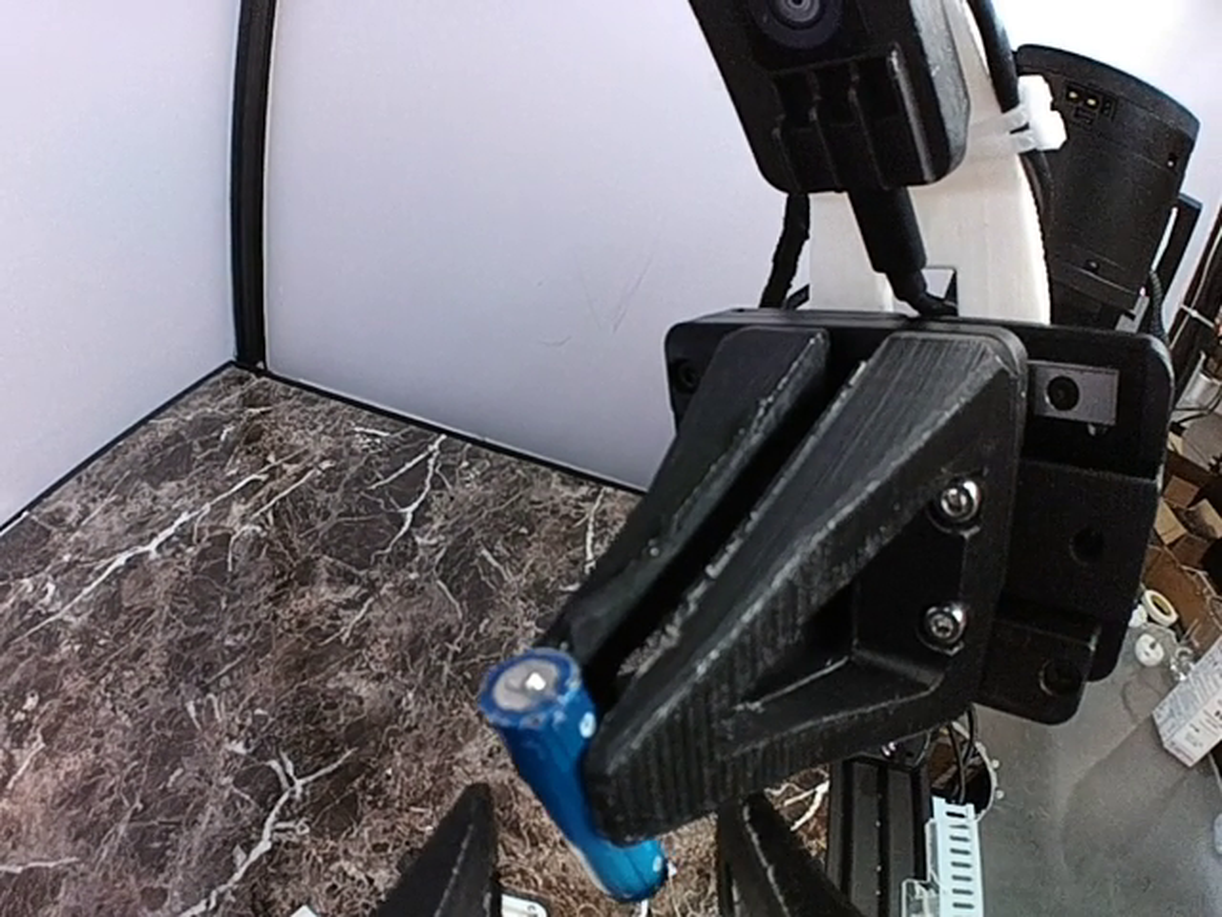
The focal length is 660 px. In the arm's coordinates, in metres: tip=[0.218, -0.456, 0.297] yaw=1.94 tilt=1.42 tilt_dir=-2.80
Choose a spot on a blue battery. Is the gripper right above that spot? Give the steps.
Blue battery: at (537, 702)
Spot straight below the gripper: (610, 808)
Gap right in the image ≈ -0.016 m
Gap up in the image ≈ -0.011 m (measured in the arm's xy plane; from this camera angle, the point appears above the landing spot)
Image right, in the arm's axes = (cos(yaw), sin(yaw)) = (cos(1.94), sin(1.94)) = (-0.361, 0.933)
Image up, in the arm's axes = (-sin(yaw), cos(yaw)) = (-0.933, -0.361)
Move = gap right × image right + gap up × image up = -0.016 × (-0.361, 0.933) + (-0.011) × (-0.933, -0.361) = (0.016, -0.011) m
Goal = tip + move = (0.218, -0.456) + (0.016, -0.011) = (0.234, -0.467) m
Length of the move = √(0.016² + (-0.011)²) = 0.019 m
Lined up (within 0.02 m)? 0.019 < 0.02, so yes
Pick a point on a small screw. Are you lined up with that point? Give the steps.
Small screw: at (961, 497)
Spot straight below the gripper: (610, 808)
Gap right in the image ≈ 0.041 m
Gap up in the image ≈ 0.020 m
Image right, in the arm's axes = (cos(yaw), sin(yaw)) = (cos(1.94), sin(1.94)) = (-0.361, 0.933)
Image up, in the arm's axes = (-sin(yaw), cos(yaw)) = (-0.933, -0.361)
Move = gap right × image right + gap up × image up = 0.041 × (-0.361, 0.933) + 0.020 × (-0.933, -0.361) = (-0.033, 0.031) m
Goal = tip + move = (0.218, -0.456) + (-0.033, 0.031) = (0.185, -0.425) m
Length of the move = √((-0.033)² + 0.031²) = 0.045 m
Lined up (within 0.02 m)? 0.045 ≥ 0.02, so no
